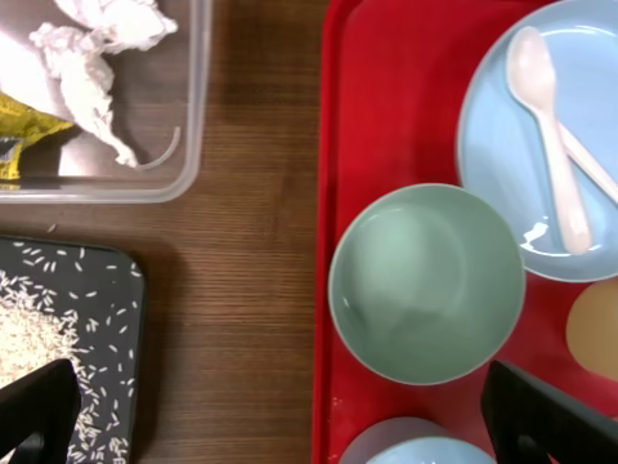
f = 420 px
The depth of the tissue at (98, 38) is 237 millimetres.
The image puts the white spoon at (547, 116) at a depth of 290 millimetres.
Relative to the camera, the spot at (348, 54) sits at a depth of 277 millimetres.
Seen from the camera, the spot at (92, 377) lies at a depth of 264 millimetres.
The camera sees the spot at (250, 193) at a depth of 275 millimetres.
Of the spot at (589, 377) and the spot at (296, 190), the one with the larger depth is the spot at (589, 377).
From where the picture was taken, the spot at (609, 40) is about 292 millimetres away.
